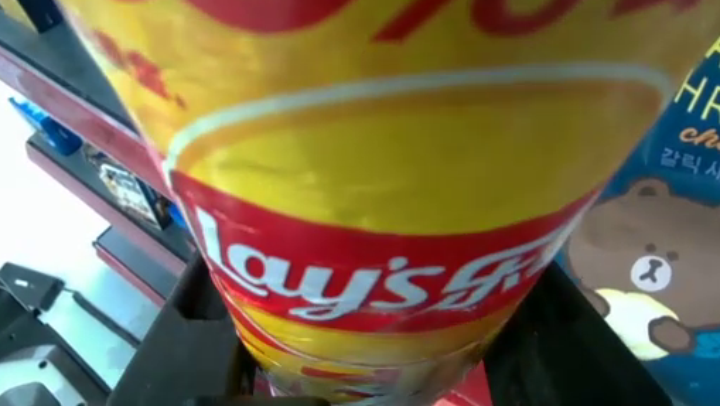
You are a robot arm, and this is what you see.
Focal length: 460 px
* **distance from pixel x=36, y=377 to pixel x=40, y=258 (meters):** 1.266
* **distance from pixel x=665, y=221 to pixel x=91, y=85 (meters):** 0.479
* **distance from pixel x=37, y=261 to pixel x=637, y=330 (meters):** 1.665
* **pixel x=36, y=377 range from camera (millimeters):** 385
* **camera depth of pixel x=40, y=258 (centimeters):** 140.8
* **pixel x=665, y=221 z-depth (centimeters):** 21.0
